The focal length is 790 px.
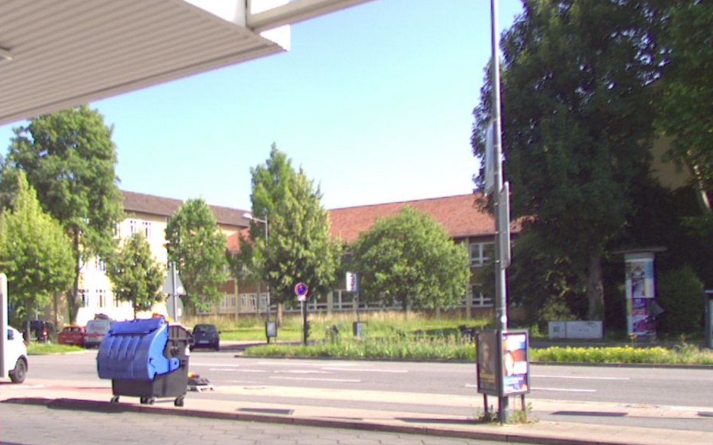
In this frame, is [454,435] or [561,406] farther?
[561,406]

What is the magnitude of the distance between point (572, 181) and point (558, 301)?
9.24 m

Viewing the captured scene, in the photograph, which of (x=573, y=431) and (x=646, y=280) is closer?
(x=573, y=431)

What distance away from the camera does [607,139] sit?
40406 mm

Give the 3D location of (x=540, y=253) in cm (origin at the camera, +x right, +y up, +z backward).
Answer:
(1027, -185, -4738)

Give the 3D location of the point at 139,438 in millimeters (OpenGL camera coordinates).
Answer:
(-2830, -2736, -9823)

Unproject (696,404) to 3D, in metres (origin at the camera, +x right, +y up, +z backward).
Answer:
(6.60, -3.54, -16.60)

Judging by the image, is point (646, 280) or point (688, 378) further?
point (646, 280)

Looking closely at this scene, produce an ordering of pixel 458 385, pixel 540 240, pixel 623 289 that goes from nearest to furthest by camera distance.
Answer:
pixel 458 385 → pixel 540 240 → pixel 623 289

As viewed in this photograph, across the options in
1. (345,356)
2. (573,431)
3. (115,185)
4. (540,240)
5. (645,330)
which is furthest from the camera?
(115,185)

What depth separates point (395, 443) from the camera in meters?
9.31

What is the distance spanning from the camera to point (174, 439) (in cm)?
964

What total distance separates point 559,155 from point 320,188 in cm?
1110

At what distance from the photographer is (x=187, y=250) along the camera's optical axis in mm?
69540

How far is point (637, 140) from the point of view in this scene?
1549 inches

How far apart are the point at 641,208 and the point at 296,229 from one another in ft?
66.9

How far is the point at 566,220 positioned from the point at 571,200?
3.17 metres

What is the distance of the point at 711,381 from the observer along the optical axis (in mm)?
20883

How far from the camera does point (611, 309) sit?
4578 centimetres

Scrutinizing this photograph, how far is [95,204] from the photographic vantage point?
218 ft

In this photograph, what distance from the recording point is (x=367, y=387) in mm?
20500

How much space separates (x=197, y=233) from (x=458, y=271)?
2658cm

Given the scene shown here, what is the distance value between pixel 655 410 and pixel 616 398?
357cm
